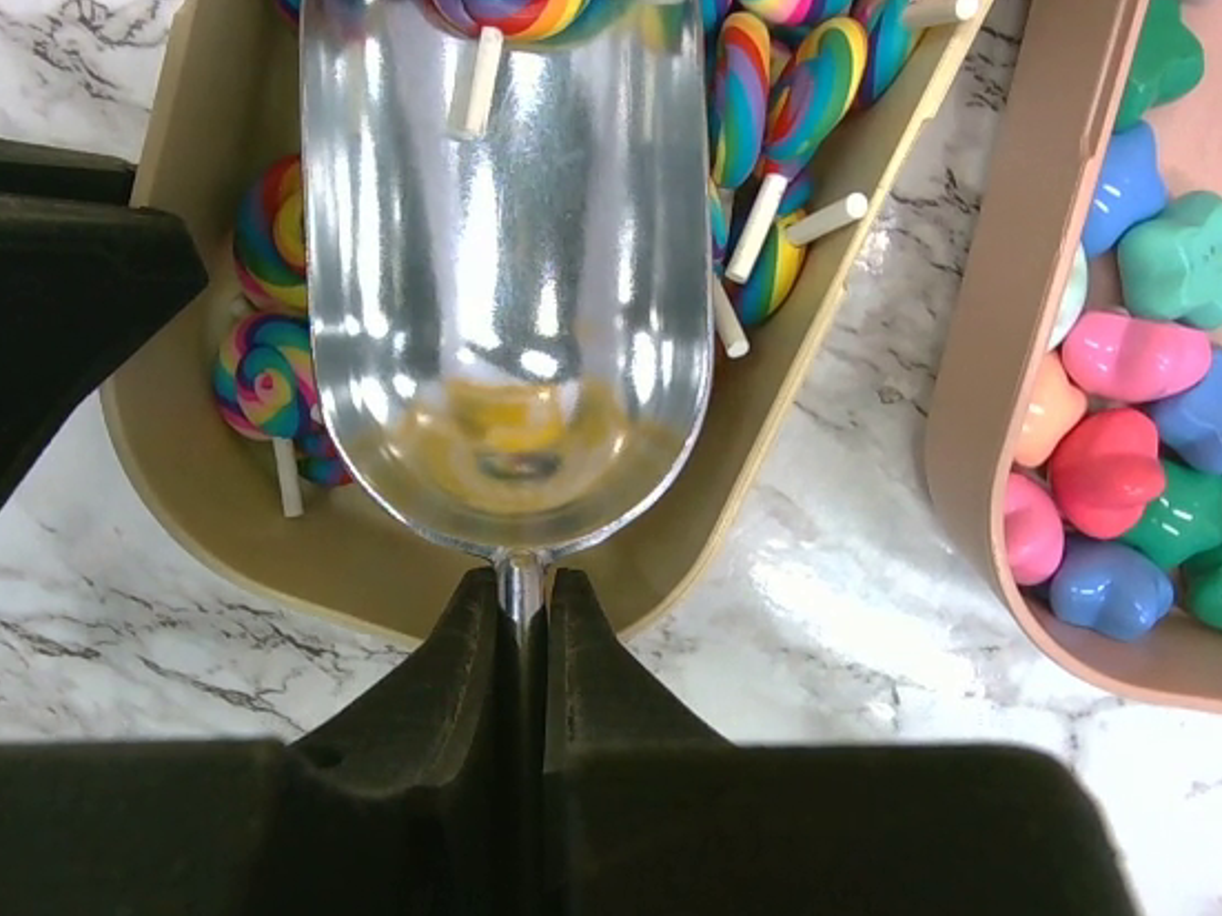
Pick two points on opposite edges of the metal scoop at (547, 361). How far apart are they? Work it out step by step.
Physical span ≈ 5.7 cm
Endpoints: (316, 369), (713, 356)
Apparent span = √((713 - 316)² + (369 - 356)²) = 397 px
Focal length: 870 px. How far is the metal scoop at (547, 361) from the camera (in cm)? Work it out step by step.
Depth = focal length · physical span / apparent span = 870 · 5.7 / 397 = 12.5 cm
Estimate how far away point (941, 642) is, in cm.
19.0
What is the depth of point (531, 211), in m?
0.13
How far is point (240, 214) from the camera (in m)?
0.14
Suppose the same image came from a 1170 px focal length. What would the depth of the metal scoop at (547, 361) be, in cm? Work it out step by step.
Depth = focal length · physical span / apparent span = 1170 · 5.7 / 397 = 16.8 cm
